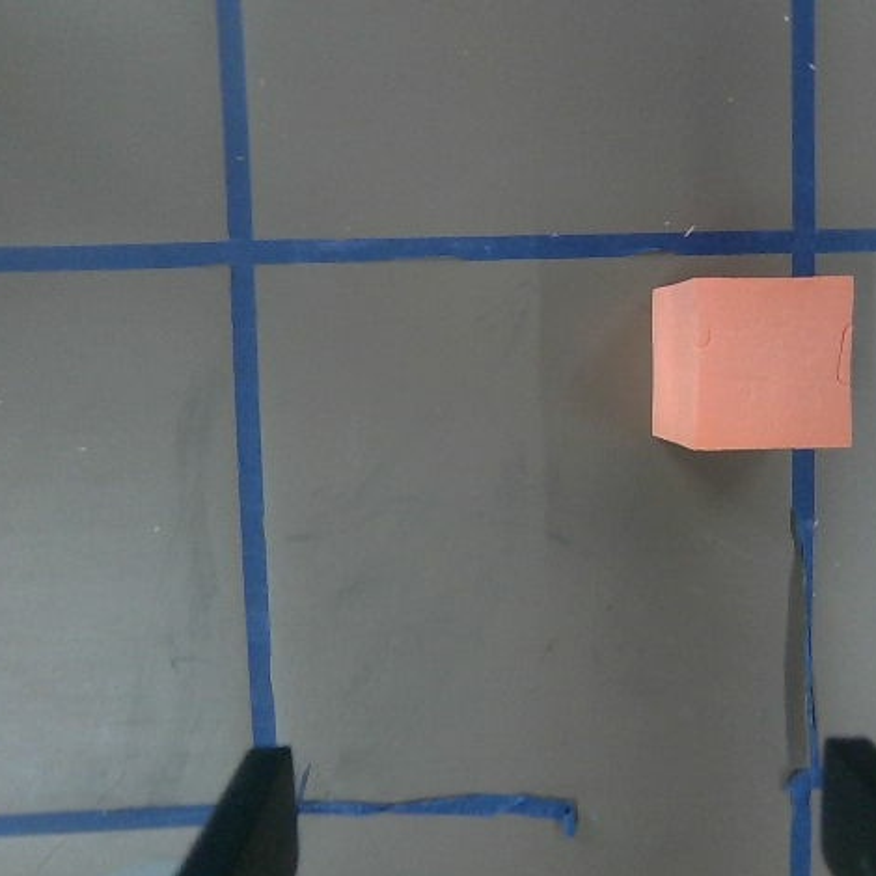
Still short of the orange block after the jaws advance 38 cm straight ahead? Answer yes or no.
No
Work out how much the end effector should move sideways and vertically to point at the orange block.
8.0 cm right; 7.8 cm up
